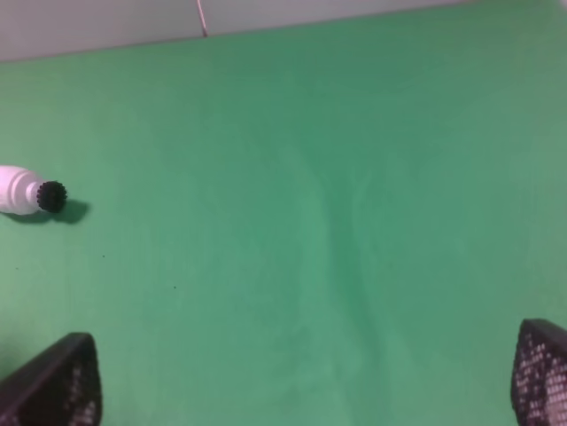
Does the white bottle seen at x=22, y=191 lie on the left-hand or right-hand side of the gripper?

left

